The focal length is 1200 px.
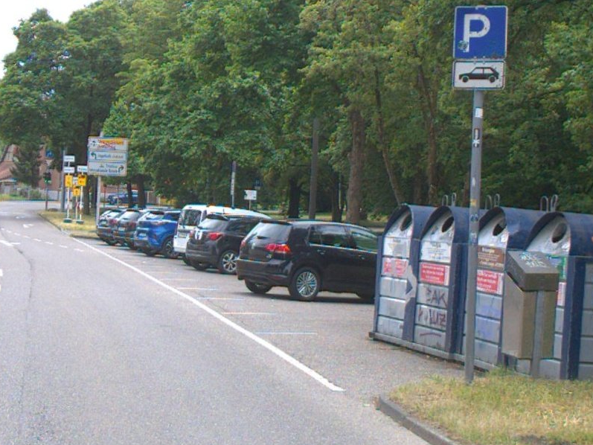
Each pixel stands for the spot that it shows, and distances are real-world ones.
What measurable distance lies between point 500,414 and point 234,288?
16319mm

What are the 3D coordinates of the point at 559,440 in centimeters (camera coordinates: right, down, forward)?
(159, 127, 761)

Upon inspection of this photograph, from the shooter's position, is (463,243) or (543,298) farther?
(463,243)

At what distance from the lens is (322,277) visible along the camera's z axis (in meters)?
22.5

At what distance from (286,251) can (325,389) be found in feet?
37.5

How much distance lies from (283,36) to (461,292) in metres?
21.0

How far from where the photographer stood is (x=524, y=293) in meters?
10.5

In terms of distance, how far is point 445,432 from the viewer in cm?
831

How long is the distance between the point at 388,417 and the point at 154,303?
10.9 metres

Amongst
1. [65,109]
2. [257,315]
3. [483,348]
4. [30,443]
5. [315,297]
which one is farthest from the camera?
[65,109]

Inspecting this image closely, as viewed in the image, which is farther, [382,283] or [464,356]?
[382,283]

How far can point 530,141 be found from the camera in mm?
37976

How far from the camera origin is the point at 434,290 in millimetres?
14172

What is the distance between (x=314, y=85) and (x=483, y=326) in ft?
77.4

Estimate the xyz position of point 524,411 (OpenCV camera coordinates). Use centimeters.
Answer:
(155, 124, 854)

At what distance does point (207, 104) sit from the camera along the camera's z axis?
5053cm

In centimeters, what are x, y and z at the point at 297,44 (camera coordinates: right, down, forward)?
(4, -478, 3397)

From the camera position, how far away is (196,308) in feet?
61.4

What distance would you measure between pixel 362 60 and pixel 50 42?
5390cm

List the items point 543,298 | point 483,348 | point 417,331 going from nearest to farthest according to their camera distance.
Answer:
point 543,298 < point 483,348 < point 417,331

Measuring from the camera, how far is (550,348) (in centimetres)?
1056

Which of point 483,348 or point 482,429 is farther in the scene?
point 483,348

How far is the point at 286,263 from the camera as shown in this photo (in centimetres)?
2205
